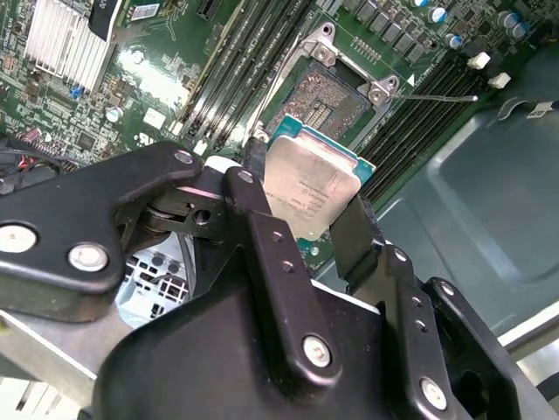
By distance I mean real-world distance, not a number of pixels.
the spot at pixel 343,219 distance from the spot at pixel 352,322	0.07 m.
farther of the spot at pixel 217,46 and the spot at pixel 386,273	The spot at pixel 217,46.
camera proximity the spot at pixel 352,322 vs the spot at pixel 548,261	The spot at pixel 352,322.
closer one (the spot at pixel 350,117, the spot at pixel 343,219)	The spot at pixel 343,219.
